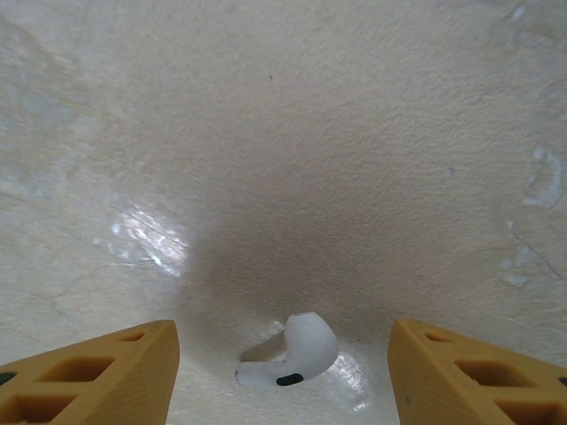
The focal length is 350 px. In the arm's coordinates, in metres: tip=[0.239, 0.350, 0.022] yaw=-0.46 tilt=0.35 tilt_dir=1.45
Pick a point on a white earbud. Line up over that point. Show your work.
White earbud: pixel (299, 348)
Going straight down, the gripper lands at: (286, 328)
Offset right in the image ≈ 0.004 m
Offset up in the image ≈ -0.004 m
Image right, in the arm's axes = (cos(yaw), sin(yaw)) = (cos(-0.46), sin(-0.46)) = (0.896, -0.444)
Image up, in the arm's axes = (-sin(yaw), cos(yaw)) = (0.444, 0.896)
Move = offset right × image right + offset up × image up = 0.004 × (0.896, -0.444) + (-0.004) × (0.444, 0.896) = (0.002, -0.005) m
Target = tip + move = (0.239, 0.350) + (0.002, -0.005) = (0.241, 0.345) m
Distance to move = √(0.002² + (-0.005)²) = 0.005 m
Lined up before the move (within 0.02 m)? 0.005 < 0.02, so yes
